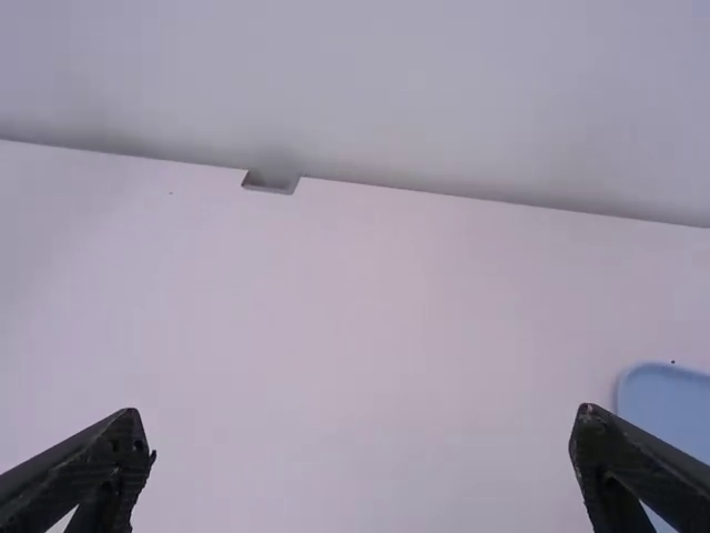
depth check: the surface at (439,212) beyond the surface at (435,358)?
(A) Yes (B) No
A
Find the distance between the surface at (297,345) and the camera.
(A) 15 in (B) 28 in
A
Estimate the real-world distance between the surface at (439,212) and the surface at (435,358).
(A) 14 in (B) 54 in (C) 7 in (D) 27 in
C
